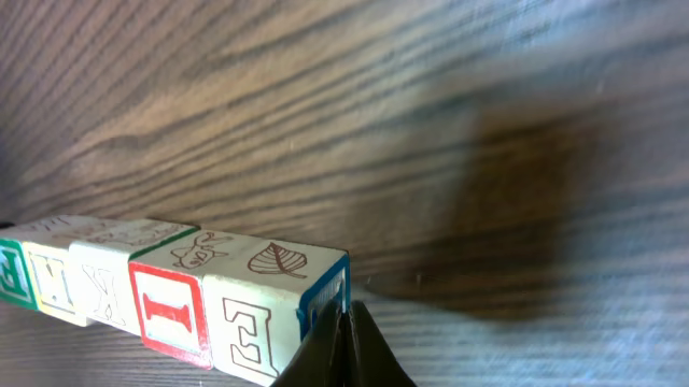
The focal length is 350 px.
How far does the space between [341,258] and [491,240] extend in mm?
41

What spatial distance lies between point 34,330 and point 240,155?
0.205m

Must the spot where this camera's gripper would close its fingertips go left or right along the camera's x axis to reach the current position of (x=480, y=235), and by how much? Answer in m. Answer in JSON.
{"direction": "right", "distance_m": 0.036}

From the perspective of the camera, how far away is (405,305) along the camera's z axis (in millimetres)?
103

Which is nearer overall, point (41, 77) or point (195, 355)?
point (195, 355)

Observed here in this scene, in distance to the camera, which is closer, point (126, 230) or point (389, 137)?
point (389, 137)

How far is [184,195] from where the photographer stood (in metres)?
0.130

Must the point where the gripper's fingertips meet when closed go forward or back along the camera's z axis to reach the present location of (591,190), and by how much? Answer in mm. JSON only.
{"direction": "back", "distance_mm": 18}

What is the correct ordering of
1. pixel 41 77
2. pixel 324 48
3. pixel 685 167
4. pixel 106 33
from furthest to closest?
1. pixel 41 77
2. pixel 106 33
3. pixel 324 48
4. pixel 685 167

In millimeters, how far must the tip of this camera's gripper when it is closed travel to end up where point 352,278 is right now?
16

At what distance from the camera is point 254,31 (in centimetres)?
10.3

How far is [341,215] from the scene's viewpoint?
10.5 centimetres

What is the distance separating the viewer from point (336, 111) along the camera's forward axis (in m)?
0.098

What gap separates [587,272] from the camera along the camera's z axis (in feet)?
0.267

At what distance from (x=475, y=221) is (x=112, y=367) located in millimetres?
200

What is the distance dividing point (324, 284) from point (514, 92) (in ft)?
0.215

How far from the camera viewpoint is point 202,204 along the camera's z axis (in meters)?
0.128

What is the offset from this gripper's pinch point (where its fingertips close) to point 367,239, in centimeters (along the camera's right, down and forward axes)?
(0.8, -2.1, 0.8)

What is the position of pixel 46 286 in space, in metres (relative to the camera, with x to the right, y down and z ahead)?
(-0.109, 0.035, 0.128)

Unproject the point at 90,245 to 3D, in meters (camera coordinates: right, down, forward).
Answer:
(-0.082, 0.018, 0.114)

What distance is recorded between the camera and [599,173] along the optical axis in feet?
0.249

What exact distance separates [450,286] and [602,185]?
4.4 cm

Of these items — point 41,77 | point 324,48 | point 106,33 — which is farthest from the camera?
point 41,77

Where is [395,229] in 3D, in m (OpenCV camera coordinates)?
(0.015, 0.011, 0.099)

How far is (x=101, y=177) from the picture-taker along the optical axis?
149 millimetres

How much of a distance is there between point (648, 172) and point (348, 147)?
68 millimetres

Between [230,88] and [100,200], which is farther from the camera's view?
[100,200]
